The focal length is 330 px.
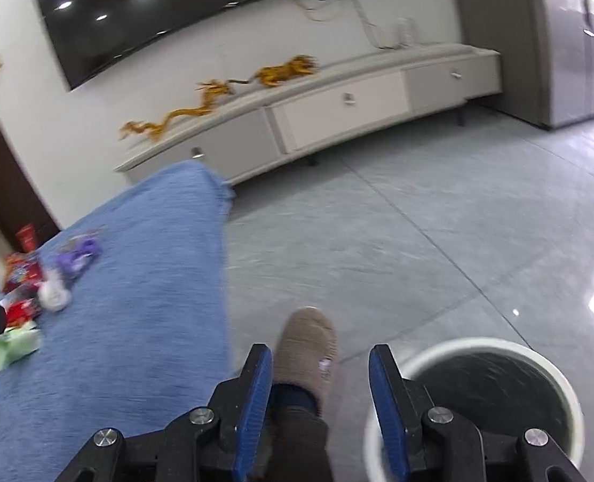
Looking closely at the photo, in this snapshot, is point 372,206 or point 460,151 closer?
point 372,206

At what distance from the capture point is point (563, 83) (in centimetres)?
103.5

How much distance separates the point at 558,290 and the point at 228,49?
151.3 centimetres

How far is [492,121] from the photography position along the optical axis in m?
1.405

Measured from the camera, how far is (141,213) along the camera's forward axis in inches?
16.92

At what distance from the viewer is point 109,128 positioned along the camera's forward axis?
4.263ft

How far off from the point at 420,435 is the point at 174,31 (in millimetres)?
1529

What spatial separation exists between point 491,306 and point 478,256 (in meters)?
0.174

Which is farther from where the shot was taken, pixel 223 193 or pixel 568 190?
pixel 568 190

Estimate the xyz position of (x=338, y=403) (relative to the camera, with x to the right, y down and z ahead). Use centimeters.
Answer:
(8.1, 33.1, 60.6)

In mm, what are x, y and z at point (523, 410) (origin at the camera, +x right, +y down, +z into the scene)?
(303, 223, 318)

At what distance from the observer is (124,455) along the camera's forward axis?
0.202 feet

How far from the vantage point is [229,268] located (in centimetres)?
108.0

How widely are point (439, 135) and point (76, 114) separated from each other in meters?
1.721

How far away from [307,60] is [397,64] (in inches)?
15.07

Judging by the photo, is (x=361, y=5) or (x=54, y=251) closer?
(x=54, y=251)

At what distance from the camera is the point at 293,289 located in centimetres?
91.1

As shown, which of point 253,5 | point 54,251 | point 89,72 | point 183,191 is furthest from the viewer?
point 253,5

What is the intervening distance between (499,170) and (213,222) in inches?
44.51

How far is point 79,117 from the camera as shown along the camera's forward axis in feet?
4.005

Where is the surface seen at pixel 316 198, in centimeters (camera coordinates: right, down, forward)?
(7.4, -16.3, 125.1)

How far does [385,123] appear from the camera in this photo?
53.27 inches

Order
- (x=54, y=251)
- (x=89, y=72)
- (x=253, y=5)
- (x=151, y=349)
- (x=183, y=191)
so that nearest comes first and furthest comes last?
(x=151, y=349), (x=183, y=191), (x=54, y=251), (x=89, y=72), (x=253, y=5)
